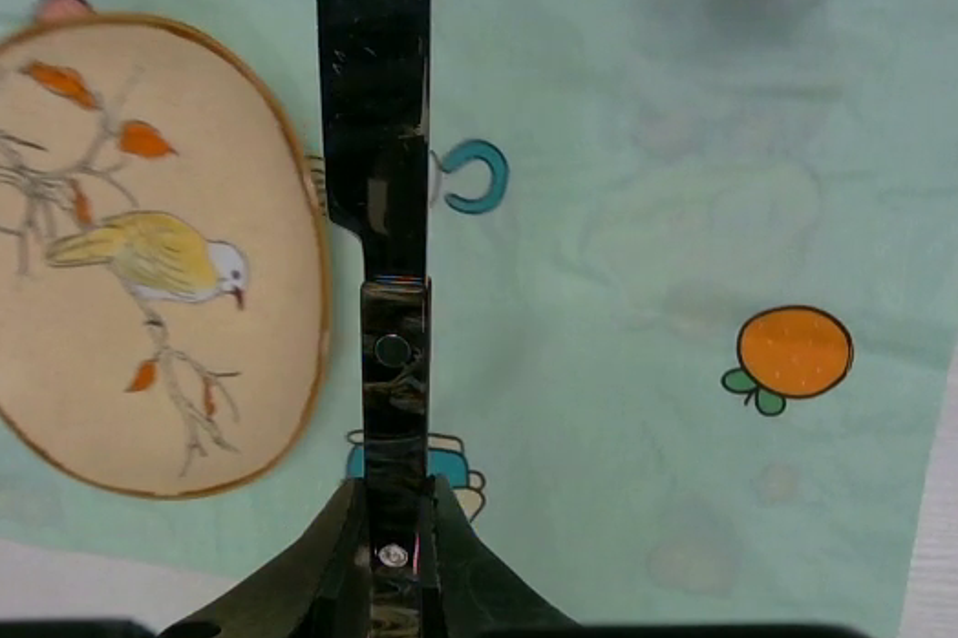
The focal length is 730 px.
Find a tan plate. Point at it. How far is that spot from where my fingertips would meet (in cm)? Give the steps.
Where the fingertips would meet: at (398, 490), depth ≈ 14.9 cm
Tan plate: at (125, 225), depth ≈ 30.6 cm
Ahead = object depth − fingertip depth = 30.6 − 14.9 = 15.7 cm
Right of the fingertips ≈ -12.2 cm
Down from the fingertips ≈ -9.2 cm
Total distance = √(ahead² + right² + down²) = √(15.7² + (-12.2)² + (-9.2)²) = 21.9 cm
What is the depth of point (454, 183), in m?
0.264
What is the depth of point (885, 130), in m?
0.220
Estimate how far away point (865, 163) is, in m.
0.224
